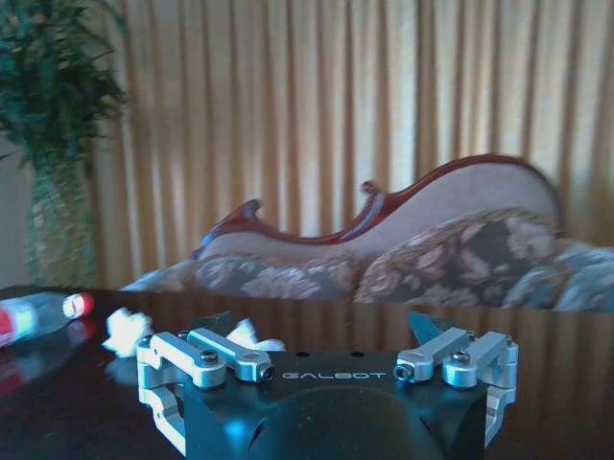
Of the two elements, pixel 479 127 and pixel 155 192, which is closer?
pixel 479 127

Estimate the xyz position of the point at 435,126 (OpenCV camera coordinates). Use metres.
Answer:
(0.761, -0.611, 2.153)

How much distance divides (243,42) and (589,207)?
7.251ft

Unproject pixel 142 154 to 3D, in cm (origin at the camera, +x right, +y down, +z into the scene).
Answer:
(-108.1, -52.2, 252.2)

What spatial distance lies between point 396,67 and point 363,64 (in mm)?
191

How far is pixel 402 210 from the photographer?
1707 mm

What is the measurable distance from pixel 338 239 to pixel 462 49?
51.44 inches

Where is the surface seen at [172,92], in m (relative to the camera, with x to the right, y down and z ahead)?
(-0.844, -0.904, 2.415)

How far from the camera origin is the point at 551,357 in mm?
404

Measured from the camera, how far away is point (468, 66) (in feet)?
6.837

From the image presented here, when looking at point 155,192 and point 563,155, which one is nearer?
point 563,155

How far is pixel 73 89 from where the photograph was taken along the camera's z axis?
69.21 inches

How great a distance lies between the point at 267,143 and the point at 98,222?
1354 millimetres

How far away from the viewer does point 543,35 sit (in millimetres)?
1989

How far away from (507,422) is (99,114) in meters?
2.303

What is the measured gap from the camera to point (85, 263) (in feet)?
6.596

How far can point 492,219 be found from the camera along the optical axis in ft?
4.570

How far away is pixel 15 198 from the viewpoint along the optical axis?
2544 millimetres

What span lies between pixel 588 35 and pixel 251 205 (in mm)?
1958

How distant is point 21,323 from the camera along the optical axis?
1.496ft
